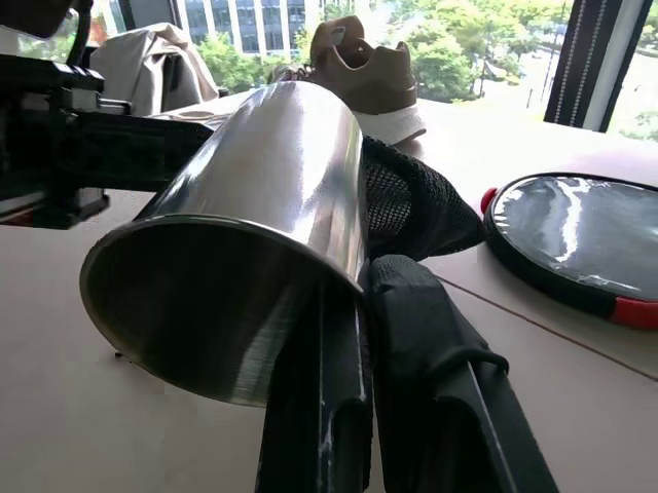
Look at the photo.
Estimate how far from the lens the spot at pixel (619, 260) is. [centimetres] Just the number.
25.5
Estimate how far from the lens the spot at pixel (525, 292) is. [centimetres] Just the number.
25.6
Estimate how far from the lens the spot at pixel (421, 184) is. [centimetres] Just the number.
15.5
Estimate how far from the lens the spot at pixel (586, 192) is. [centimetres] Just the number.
33.2
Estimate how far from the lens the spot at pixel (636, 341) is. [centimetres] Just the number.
21.8
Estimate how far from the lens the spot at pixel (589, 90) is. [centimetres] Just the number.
67.0
